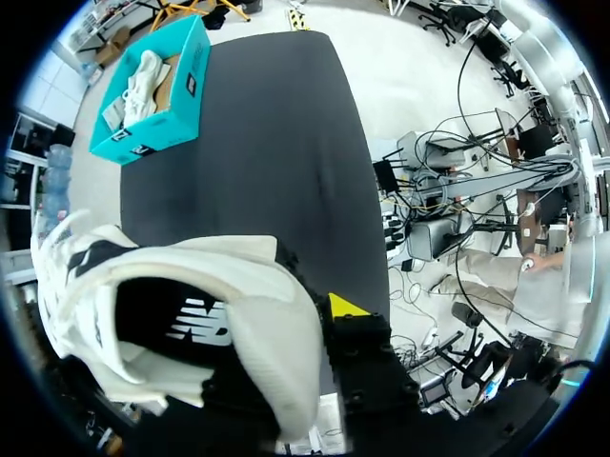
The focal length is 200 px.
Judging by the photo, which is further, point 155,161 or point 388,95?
point 388,95

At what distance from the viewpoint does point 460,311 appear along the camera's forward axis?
4.145 feet

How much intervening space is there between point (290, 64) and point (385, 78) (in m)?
1.337

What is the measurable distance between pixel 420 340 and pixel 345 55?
8.355ft

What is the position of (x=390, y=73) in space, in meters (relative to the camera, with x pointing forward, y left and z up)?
(1.302, -0.687, 1.303)

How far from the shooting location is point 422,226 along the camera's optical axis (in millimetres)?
1018

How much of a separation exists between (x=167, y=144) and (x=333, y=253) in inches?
19.53

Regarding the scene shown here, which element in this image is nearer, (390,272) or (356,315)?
(356,315)

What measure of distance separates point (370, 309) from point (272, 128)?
1.681ft

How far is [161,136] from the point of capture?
0.334 metres

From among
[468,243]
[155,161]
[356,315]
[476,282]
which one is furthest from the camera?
[468,243]

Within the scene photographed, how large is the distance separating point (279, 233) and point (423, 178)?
107.0cm

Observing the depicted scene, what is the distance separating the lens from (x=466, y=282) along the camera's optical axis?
99.9 cm

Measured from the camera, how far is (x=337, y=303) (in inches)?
3.88

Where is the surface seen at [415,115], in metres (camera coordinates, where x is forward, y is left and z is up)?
(1.319, -0.846, 0.874)

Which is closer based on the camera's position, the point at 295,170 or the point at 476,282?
the point at 295,170

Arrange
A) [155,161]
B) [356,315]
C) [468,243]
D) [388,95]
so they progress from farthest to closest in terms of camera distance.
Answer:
[388,95] → [468,243] → [155,161] → [356,315]

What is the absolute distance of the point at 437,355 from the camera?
1.288 meters

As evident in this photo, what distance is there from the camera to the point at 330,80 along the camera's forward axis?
17.85 inches

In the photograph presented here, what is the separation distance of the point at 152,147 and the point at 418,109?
1799mm

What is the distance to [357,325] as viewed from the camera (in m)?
0.079

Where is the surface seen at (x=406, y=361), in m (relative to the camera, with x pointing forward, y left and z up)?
(1.306, -0.834, -1.230)

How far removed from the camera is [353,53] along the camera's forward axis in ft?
4.158
